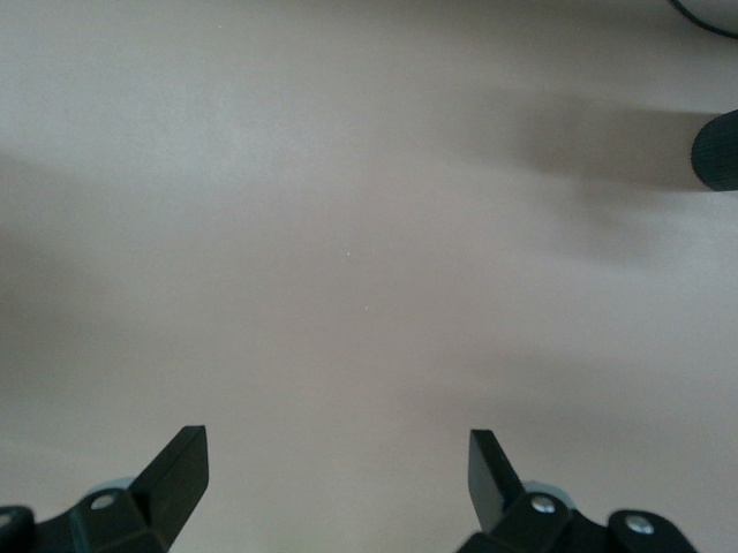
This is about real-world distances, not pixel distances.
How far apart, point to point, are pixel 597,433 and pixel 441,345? Roughly 25.2 cm in a straight line.
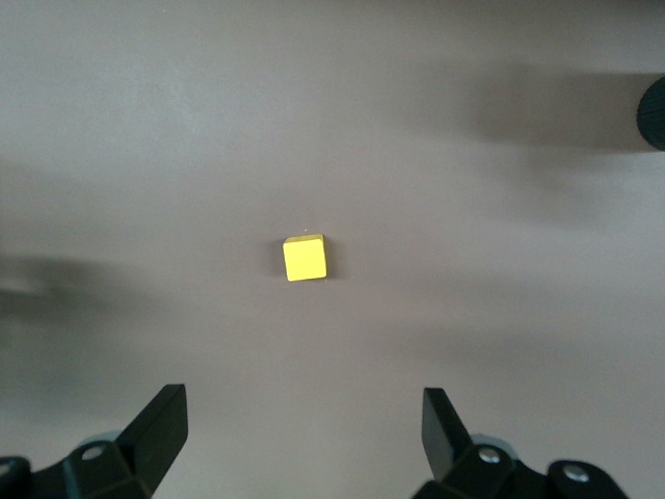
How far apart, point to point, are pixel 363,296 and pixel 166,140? Roughly 34.0 cm in a straight line.
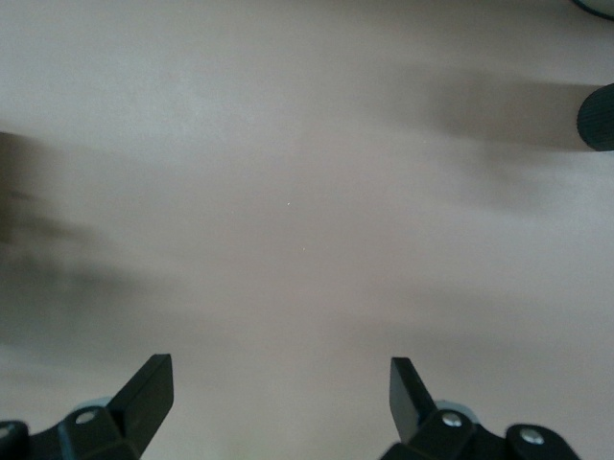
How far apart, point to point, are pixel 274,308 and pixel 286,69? Roughly 37.6 cm in a straight line.
